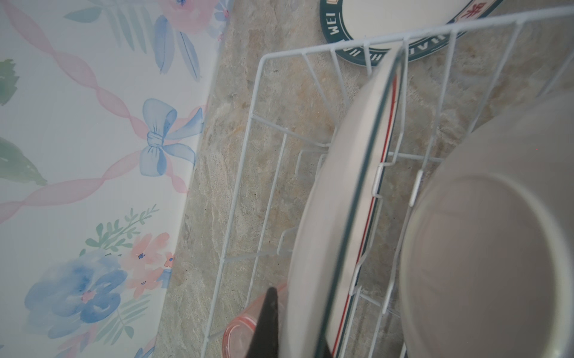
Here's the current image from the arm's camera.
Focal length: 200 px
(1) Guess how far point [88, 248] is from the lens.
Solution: 364mm from the camera.
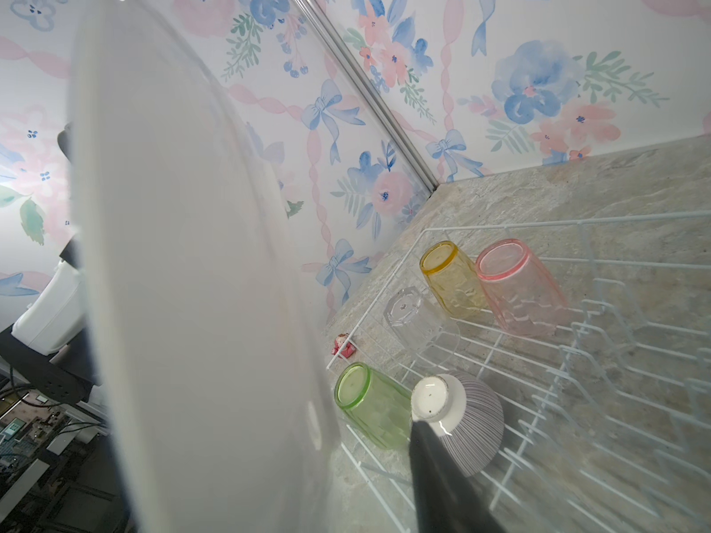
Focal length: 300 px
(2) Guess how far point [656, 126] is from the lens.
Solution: 473mm from the camera.
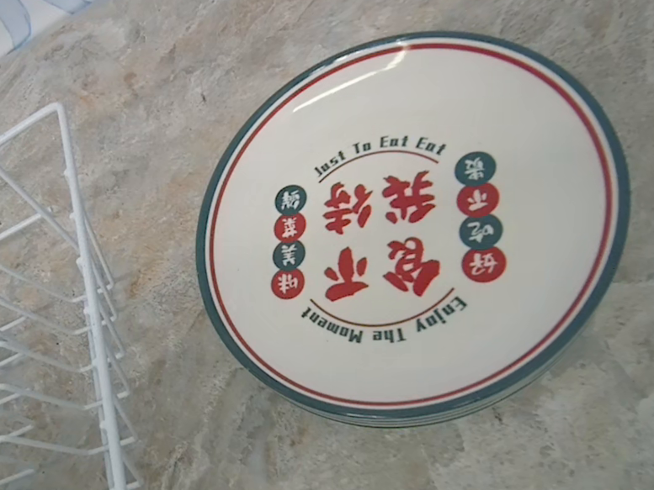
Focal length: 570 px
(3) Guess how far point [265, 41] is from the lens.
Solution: 432mm from the camera.
